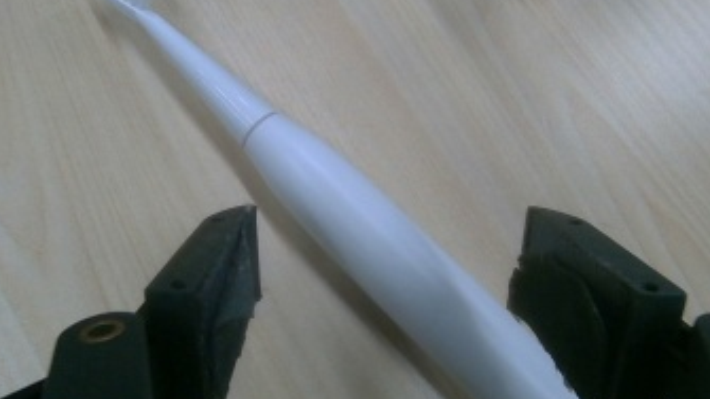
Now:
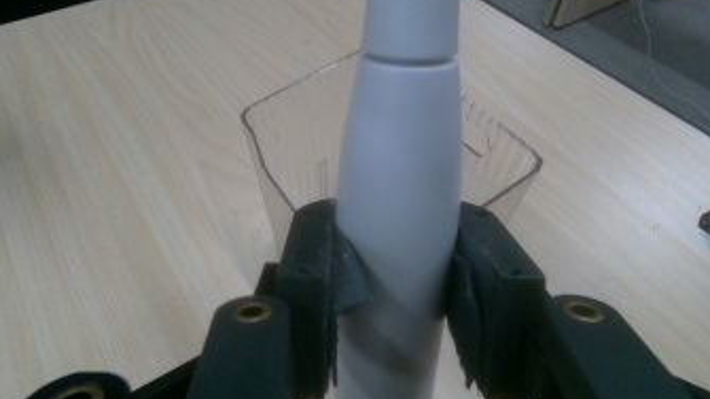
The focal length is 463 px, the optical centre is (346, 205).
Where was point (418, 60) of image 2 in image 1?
moved
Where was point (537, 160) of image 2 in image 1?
out of view
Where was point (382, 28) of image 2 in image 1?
moved
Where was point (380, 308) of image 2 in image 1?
moved
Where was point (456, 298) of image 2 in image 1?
on the gripper
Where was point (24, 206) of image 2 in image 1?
out of view
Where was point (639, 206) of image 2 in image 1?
out of view
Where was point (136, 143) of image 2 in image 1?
out of view
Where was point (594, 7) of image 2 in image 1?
out of view
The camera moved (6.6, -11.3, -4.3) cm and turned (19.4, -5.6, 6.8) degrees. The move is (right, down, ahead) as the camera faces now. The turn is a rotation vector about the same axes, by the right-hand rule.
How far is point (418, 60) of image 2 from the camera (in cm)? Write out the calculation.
Same point in image 1: it moved, so can't triangulate
Depth by eye ≈ 7.7 cm
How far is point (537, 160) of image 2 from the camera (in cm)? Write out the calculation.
Same point in image 1: out of view, so can't triangulate
Depth by eye ≈ 18.8 cm
